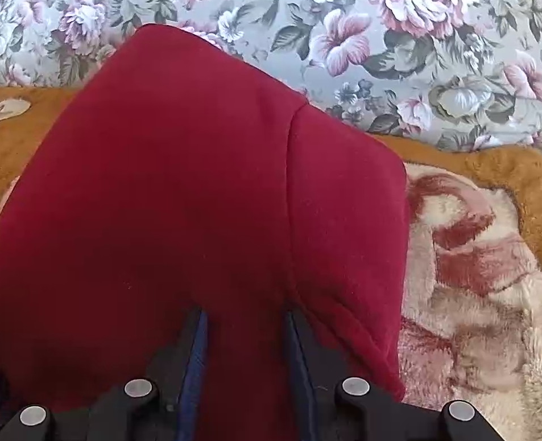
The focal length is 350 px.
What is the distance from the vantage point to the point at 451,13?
0.881 ft

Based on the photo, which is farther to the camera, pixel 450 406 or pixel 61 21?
pixel 61 21

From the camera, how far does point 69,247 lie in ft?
0.388

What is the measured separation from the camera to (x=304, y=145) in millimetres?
155

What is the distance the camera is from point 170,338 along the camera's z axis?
108 millimetres

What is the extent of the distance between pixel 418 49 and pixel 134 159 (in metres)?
0.285

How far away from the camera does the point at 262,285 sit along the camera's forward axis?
12.0 cm

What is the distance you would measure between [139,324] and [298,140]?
102 mm

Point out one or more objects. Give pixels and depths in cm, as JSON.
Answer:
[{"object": "blanket", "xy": [521, 285], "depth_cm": 18.2}]

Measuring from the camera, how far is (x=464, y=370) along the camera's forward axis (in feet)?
0.471

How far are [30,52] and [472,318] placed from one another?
1.797 feet

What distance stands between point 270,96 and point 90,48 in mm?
303

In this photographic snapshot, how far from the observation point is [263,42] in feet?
1.030

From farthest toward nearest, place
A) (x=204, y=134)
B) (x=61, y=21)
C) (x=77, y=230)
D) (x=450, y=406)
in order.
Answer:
(x=61, y=21) > (x=204, y=134) > (x=77, y=230) > (x=450, y=406)

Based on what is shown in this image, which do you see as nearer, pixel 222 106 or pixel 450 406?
pixel 450 406

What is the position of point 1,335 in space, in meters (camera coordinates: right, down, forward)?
(-0.107, 0.046, 0.104)

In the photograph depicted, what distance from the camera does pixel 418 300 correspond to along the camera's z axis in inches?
6.85

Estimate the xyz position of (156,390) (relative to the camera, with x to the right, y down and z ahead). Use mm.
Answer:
(-26, 40, 72)
